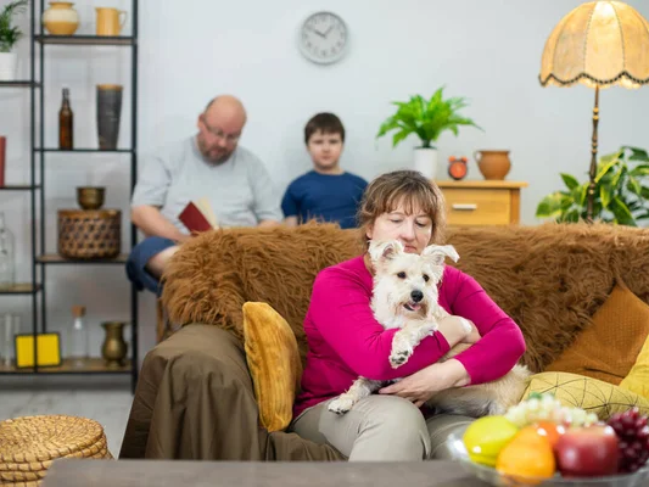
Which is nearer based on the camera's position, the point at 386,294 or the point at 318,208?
the point at 386,294

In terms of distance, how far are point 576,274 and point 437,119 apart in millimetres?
1913

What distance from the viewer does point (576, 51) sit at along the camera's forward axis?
3.55 metres

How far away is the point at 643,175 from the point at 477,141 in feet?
3.68

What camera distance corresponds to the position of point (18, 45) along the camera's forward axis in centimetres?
468

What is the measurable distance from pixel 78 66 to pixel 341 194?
159 centimetres

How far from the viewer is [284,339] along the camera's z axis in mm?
2252

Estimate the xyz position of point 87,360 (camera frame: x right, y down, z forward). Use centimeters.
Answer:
(-122, 61, 456)

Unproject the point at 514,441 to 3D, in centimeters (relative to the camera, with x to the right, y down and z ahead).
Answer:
(27, 28, 124)

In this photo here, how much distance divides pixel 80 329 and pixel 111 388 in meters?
0.36

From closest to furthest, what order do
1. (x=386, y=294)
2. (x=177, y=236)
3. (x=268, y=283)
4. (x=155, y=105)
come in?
1. (x=386, y=294)
2. (x=268, y=283)
3. (x=177, y=236)
4. (x=155, y=105)

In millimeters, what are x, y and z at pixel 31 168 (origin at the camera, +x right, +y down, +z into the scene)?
(-1546, -395, 4661)

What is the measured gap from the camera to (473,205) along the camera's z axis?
451 cm

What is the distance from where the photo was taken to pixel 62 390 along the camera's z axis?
4427mm

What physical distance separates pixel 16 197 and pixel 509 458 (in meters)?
4.05

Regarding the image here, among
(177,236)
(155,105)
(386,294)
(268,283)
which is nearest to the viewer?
(386,294)

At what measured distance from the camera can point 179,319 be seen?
253 centimetres

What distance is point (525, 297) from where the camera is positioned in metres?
2.71

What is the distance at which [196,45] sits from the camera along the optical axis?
481cm

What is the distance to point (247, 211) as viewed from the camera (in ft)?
14.3

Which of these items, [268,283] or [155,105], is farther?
[155,105]

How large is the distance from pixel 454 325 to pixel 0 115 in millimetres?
3437
